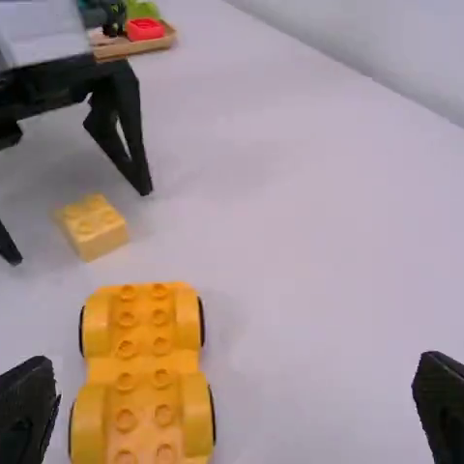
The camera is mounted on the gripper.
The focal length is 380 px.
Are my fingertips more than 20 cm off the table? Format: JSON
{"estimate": false}
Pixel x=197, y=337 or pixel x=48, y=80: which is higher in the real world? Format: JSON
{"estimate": "pixel x=48, y=80"}
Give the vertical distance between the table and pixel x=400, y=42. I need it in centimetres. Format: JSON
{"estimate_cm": 4.3}
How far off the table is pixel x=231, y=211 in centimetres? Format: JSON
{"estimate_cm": 0.0}
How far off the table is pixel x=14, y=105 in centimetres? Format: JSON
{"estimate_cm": 7.2}
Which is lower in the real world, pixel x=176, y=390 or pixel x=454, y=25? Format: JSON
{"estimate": "pixel x=176, y=390"}
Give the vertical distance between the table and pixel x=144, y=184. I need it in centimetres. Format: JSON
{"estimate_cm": 1.8}
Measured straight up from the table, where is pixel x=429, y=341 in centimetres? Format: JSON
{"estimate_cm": 0.0}
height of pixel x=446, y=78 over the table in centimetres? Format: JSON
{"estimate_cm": 2.8}
